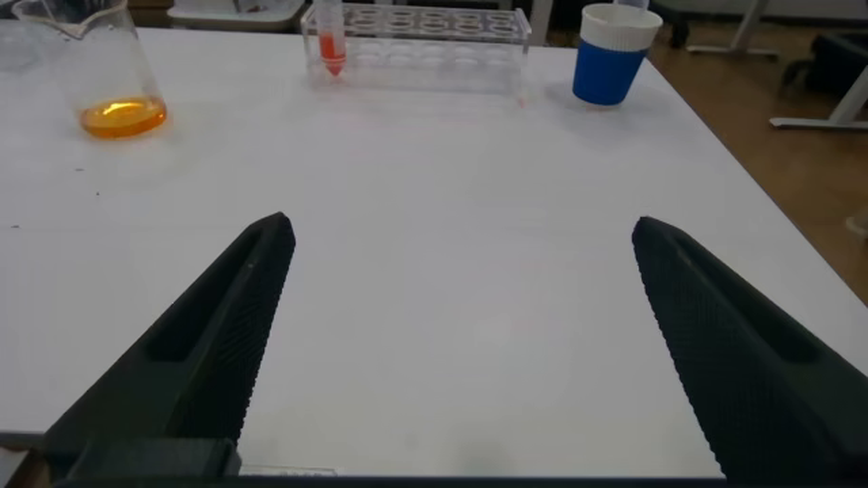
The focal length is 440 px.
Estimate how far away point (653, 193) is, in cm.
38.5
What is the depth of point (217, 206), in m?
0.348
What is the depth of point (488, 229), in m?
0.341
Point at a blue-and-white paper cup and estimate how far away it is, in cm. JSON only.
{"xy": [619, 26], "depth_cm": 42.6}
